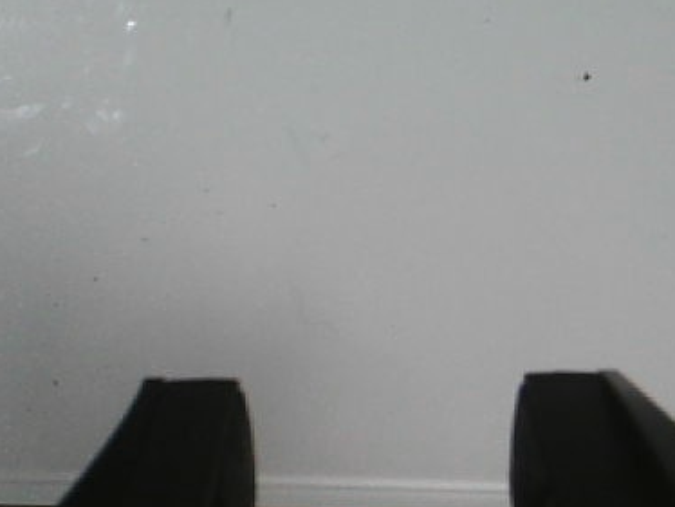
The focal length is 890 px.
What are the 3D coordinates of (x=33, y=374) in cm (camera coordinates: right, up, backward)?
(-9.9, -3.9, -29.8)

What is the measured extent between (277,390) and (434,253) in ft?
0.254

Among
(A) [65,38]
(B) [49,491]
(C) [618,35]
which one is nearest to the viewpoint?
(B) [49,491]

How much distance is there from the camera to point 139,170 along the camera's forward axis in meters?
0.323

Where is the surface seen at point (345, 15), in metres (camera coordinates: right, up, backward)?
(0.003, 0.097, -0.356)

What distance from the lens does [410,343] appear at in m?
0.322

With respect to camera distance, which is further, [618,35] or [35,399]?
[618,35]

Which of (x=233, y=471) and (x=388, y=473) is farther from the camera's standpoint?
(x=388, y=473)

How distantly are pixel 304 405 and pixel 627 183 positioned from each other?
15.8 cm

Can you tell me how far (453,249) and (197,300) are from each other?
97 millimetres

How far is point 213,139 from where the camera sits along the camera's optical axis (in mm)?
331

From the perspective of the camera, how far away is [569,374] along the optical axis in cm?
11.0

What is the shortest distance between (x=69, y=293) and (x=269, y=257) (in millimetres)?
69

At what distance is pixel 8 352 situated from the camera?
0.299 m

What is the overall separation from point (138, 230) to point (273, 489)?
10.1 centimetres

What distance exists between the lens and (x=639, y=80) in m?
0.371

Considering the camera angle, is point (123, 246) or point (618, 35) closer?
point (123, 246)

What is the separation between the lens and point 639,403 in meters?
0.101

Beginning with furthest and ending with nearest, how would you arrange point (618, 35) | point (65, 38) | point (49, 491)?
point (618, 35), point (65, 38), point (49, 491)

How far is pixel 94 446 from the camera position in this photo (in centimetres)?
29.5

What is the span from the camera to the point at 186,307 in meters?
0.312

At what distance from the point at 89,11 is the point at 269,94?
0.246ft

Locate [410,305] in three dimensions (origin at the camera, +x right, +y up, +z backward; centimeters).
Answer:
(2.7, -1.9, -32.6)
